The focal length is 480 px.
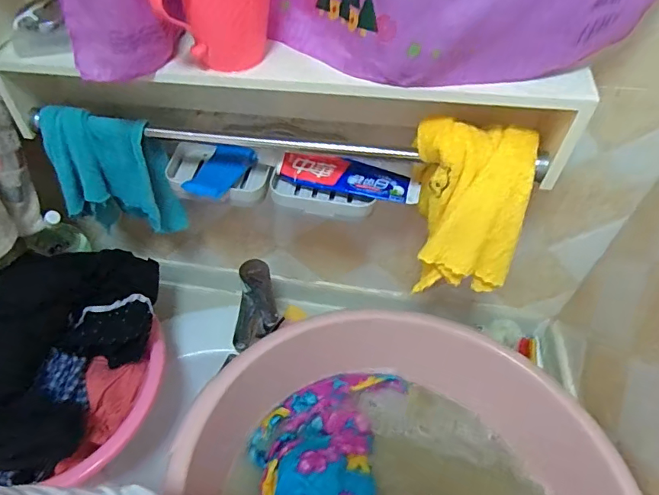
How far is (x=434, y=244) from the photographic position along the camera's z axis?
1.720ft

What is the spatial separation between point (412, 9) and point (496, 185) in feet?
0.581

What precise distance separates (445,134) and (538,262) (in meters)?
0.330

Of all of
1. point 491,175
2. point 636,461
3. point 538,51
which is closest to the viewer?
point 538,51

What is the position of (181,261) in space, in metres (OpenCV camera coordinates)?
(-0.265, 0.028, 0.818)

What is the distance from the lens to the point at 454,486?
22.30 inches

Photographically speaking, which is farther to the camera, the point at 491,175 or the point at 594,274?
the point at 594,274

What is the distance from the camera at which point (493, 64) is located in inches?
17.64

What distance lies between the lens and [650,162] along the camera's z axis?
2.012ft

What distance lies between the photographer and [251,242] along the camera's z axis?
0.802 meters

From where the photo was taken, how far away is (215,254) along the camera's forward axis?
830 millimetres

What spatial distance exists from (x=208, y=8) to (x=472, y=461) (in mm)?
572

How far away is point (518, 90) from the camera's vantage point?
47.9cm

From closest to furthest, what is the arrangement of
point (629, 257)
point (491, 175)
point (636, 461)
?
1. point (491, 175)
2. point (636, 461)
3. point (629, 257)

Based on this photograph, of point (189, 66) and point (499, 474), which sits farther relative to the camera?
point (499, 474)

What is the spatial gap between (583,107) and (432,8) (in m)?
0.162

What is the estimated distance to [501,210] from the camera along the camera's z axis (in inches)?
19.49

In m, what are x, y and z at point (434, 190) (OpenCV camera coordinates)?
(0.103, -0.056, 0.518)

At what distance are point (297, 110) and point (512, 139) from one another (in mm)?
236

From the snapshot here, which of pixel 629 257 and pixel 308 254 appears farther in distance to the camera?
pixel 308 254

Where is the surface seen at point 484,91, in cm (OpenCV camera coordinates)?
(14.0, -14.3, 48.8)

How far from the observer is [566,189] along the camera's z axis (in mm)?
637

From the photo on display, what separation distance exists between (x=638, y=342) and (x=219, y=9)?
56.9 cm
